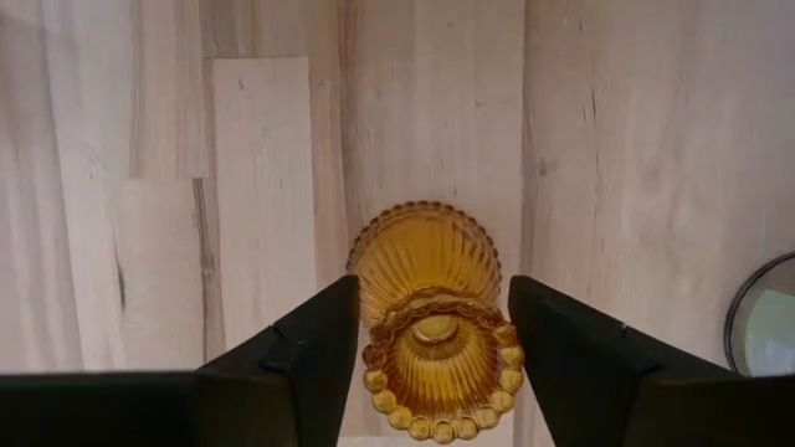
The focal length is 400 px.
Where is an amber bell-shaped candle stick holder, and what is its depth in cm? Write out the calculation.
Location: (442, 354)
Endpoints: (369, 331), (500, 312)
Size in the image = sqrt((500 - 369)**2 + (331 - 312)**2) = 132 px
Real size ~ 3.3 cm
Depth = focal length * real size / size in the image = 400 * 3.3 / 132 = 10.0 cm
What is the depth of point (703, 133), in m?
0.18
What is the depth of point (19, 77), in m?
0.17
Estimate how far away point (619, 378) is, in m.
0.06
